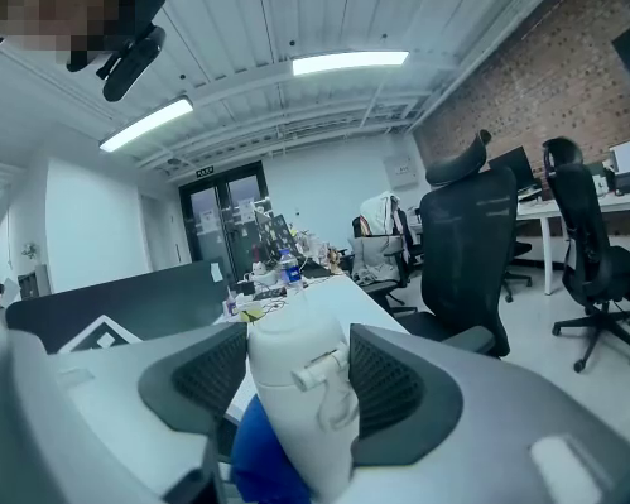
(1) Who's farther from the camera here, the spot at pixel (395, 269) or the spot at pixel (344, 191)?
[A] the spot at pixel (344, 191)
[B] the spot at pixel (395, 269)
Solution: [A]
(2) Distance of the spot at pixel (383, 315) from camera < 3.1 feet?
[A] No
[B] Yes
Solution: [B]
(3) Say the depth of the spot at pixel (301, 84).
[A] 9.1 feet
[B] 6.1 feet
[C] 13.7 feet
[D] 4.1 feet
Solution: [B]
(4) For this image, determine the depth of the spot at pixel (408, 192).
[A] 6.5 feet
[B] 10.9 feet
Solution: [B]
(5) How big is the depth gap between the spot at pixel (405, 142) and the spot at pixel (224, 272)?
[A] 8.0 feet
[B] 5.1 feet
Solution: [A]
